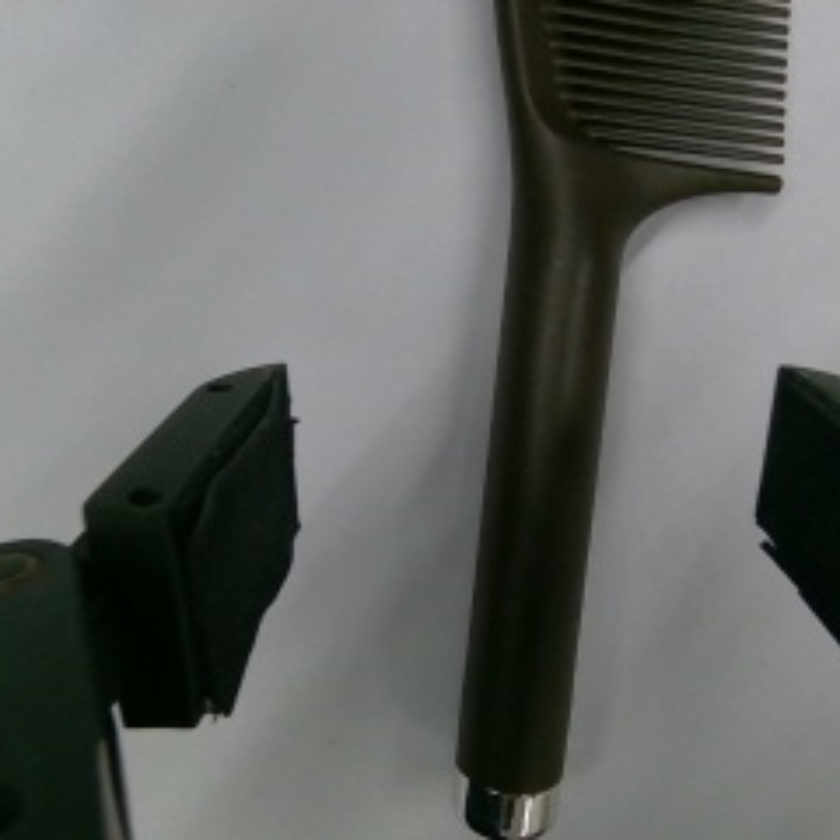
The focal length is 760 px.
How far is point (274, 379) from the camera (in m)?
0.10
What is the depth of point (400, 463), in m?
0.14
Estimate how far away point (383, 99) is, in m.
0.13
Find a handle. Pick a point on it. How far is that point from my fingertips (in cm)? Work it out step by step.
Where the fingertips would meet: pixel (547, 470), depth ≈ 11.4 cm
Handle: pixel (561, 243), depth ≈ 12.0 cm
Forward = object depth - fingertip depth = 12.0 - 11.4 = 0.6 cm
Right of the fingertips ≈ 0.3 cm
Down from the fingertips ≈ -3.6 cm
Distance = sqrt(forward^2 + right^2 + down^2) = sqrt(0.6^2 + 0.3^2 + (-3.6)^2) = 3.7 cm
